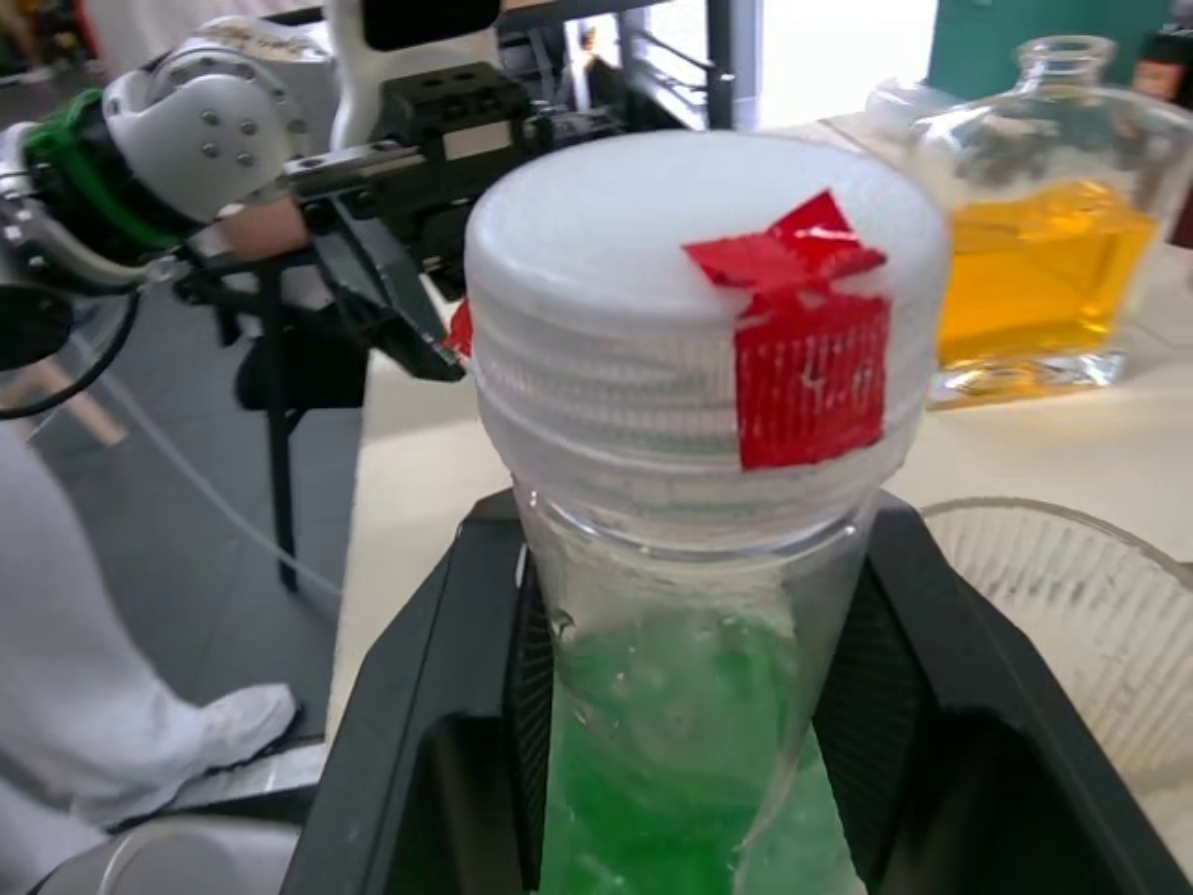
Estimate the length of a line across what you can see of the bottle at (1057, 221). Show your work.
Physical size ≈ 14.9 cm
Endpoints: (1039, 40), (1075, 387)
Size in pixels = √((1075 − 1039)² + (387 − 40)²) = 349 px
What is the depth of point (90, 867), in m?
0.32
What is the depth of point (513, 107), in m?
0.19
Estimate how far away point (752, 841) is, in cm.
8.3
